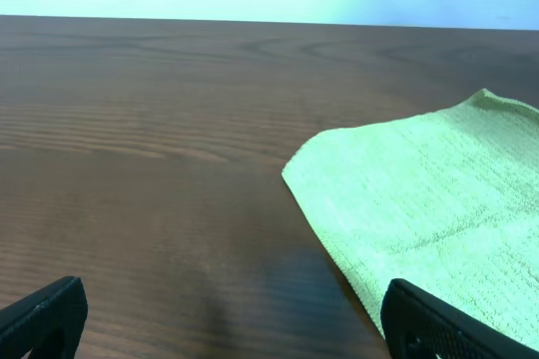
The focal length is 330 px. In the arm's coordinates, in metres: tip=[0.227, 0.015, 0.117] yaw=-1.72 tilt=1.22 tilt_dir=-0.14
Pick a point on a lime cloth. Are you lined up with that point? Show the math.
Lime cloth: at (420, 187)
Spot straight below the gripper: below the picture
Error right in the picture: about 0.172 m
Error up in the picture: about 0.157 m
Picture right, in the arm's axes = (cos(yaw), sin(yaw)) = (cos(-1.72), sin(-1.72)) = (-0.149, -0.989)
Picture up, in the arm's axes = (-sin(yaw), cos(yaw)) = (0.989, -0.149)
Move = error right * picture right + error up * picture up = 0.172 * (-0.149, -0.989) + 0.157 * (0.989, -0.149) = (0.130, -0.194) m
New position = tip + move = (0.227, 0.015) + (0.130, -0.194) = (0.357, -0.179) m
Distance to move = sqrt(0.130^2 + (-0.194)^2) = 0.234 m
Lined up (within 0.02 m)? 0.234 >= 0.02, so no
